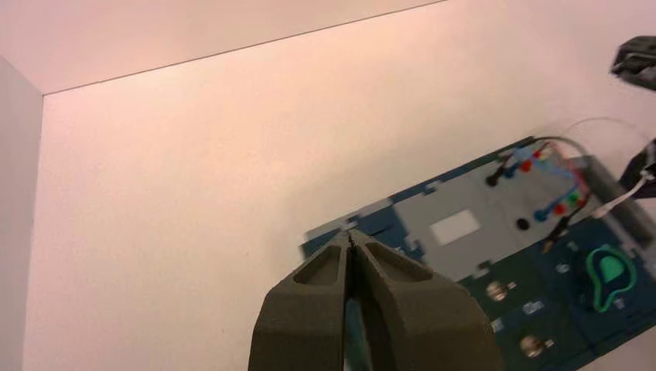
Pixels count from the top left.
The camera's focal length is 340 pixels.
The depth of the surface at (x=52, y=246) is 44cm.
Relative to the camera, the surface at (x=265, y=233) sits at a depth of 45cm.
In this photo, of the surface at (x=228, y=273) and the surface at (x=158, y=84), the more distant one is the surface at (x=158, y=84).
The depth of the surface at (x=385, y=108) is 53cm.
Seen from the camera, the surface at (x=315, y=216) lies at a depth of 45cm.
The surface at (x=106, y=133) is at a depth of 52cm.
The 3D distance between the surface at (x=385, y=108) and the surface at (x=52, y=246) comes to 51cm.
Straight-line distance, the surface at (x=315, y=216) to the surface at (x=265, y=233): 7cm.
